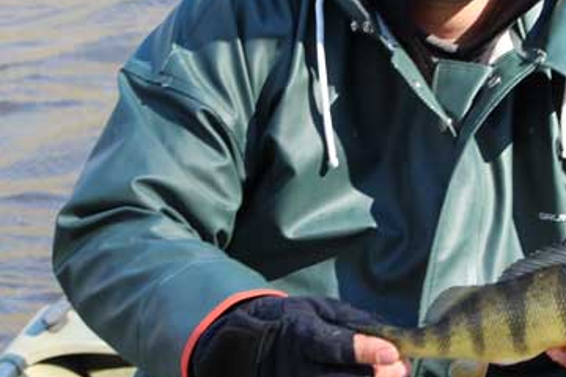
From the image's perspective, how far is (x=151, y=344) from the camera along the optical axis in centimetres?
300

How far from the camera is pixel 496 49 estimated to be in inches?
130

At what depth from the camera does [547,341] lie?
113 inches

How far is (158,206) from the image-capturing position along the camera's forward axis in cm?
314

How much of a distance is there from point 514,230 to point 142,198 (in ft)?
2.49

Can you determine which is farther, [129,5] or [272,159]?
[129,5]

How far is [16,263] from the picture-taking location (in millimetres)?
7980

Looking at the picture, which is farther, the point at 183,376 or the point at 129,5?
the point at 129,5

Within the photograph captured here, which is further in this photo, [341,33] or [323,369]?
[341,33]

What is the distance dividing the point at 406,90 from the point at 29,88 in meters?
7.54

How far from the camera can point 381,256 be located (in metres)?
3.28

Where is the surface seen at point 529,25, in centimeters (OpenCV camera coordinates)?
(50, -33, 333)

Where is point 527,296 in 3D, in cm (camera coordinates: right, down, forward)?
(42, 19, 287)

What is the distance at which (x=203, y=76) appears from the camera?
10.6 ft

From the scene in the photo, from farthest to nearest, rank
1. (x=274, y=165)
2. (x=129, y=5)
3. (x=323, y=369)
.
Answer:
(x=129, y=5), (x=274, y=165), (x=323, y=369)

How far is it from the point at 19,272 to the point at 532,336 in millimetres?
5281

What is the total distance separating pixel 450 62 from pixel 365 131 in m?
0.23

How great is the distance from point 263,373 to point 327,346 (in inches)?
5.2

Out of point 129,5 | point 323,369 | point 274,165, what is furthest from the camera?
point 129,5

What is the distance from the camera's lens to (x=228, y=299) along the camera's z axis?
116 inches

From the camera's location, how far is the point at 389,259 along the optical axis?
3270 millimetres

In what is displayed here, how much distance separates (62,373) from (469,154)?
2120 millimetres

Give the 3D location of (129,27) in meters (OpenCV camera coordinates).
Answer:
(-1.10, -1.16, 12.00)
